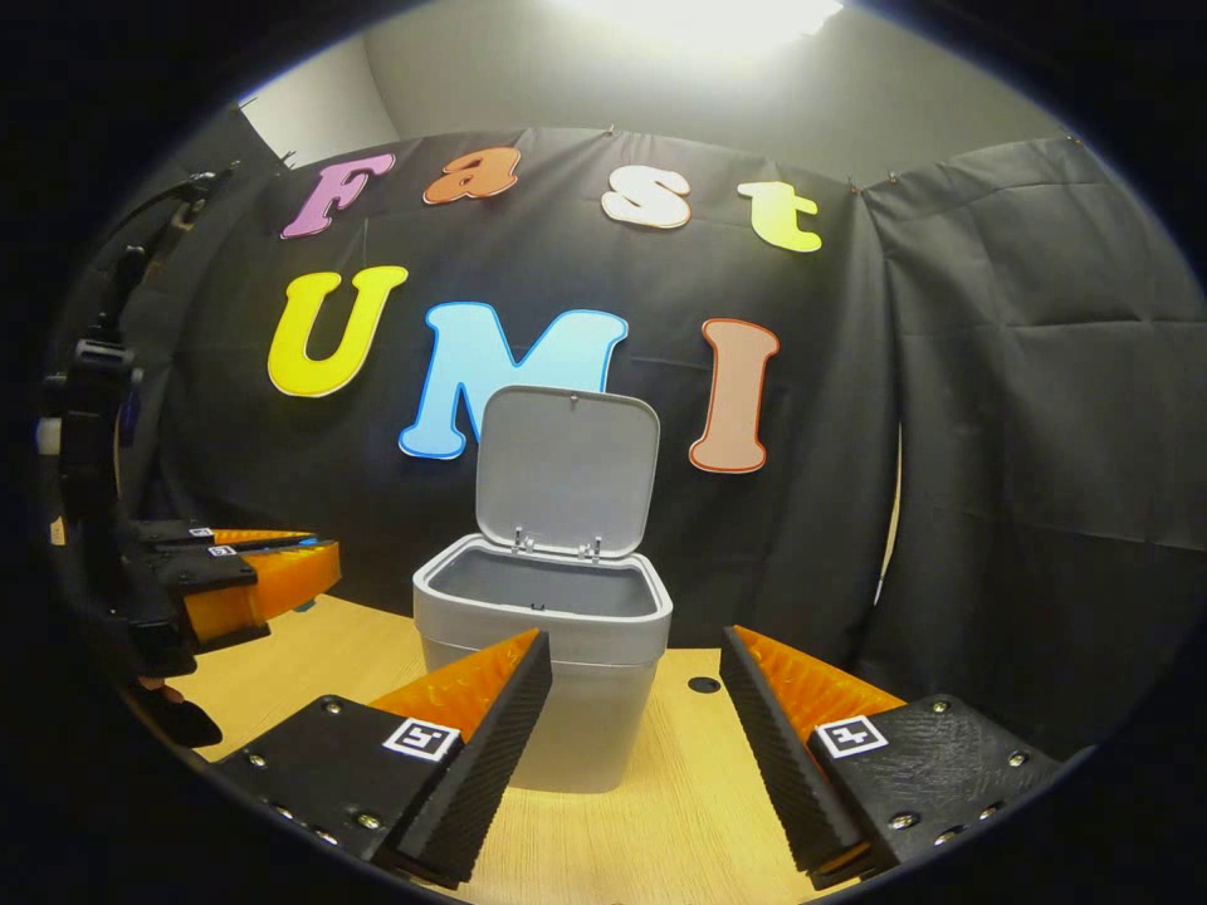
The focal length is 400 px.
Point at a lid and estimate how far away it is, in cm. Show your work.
Position in the image: (566, 468)
Edge pixels: (478, 461), (652, 483)
Span in the image = sqrt((652 - 478)^2 + (483 - 461)^2) = 175 px
Real span: about 20.0 cm
Distance from the camera = focal length * real span / span in the image = 400 * 20.0 / 175 = 45.7 cm
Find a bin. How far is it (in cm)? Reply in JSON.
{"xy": [601, 641], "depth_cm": 24.8}
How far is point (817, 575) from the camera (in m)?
0.71
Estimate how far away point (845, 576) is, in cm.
69.9
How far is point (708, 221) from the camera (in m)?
0.68
